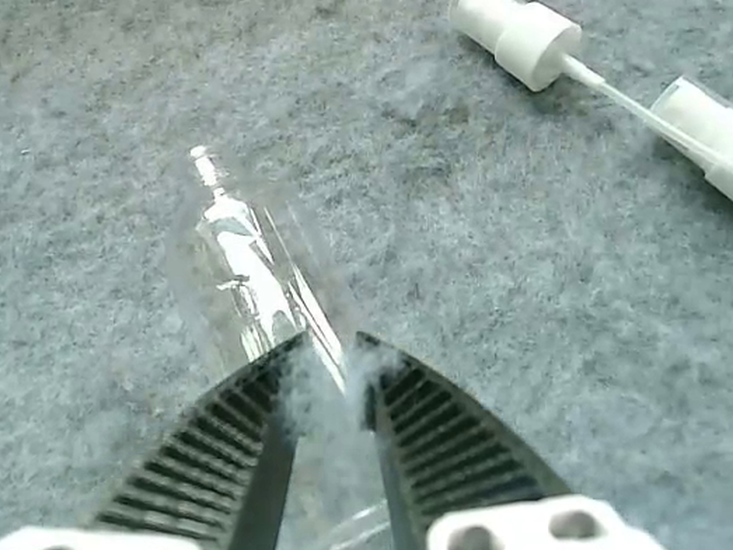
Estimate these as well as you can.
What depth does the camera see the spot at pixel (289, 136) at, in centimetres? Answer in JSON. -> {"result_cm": 21.2}
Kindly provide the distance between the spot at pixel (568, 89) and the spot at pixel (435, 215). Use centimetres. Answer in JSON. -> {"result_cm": 6.4}
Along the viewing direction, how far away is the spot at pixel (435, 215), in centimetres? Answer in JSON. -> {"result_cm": 19.6}
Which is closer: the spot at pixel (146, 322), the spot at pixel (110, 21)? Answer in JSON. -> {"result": "spot at pixel (146, 322)"}
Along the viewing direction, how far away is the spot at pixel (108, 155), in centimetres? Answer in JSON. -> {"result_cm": 21.5}
